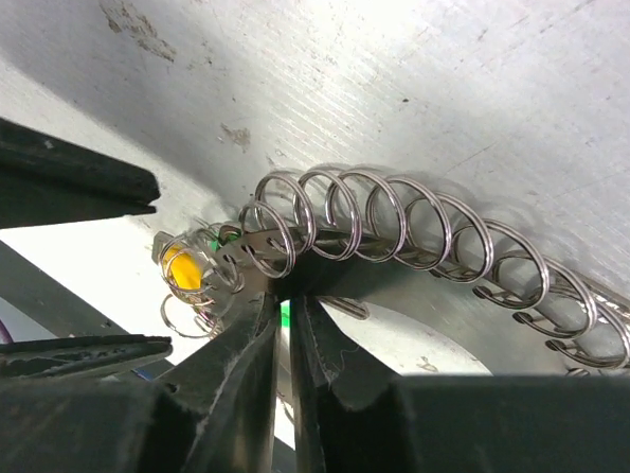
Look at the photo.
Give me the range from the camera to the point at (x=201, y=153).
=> 12.9 centimetres
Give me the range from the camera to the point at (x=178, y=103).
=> 12.0 centimetres
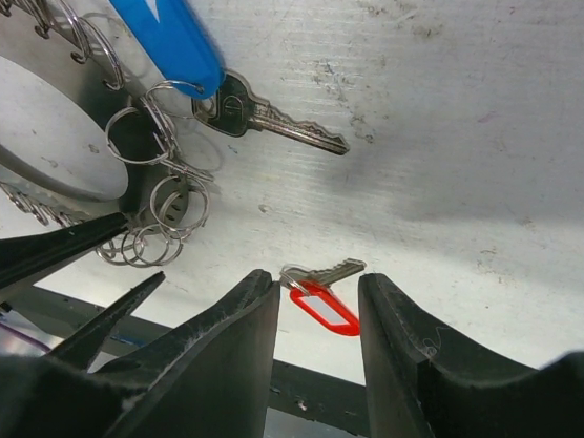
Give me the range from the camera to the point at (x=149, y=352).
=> 8.0 centimetres
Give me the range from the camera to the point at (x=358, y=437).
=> 41.4 centimetres
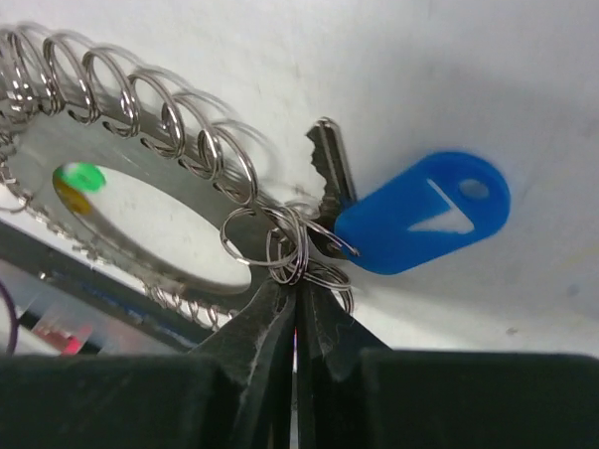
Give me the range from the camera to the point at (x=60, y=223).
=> 20.8 centimetres
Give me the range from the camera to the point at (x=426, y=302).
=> 13.5 centimetres
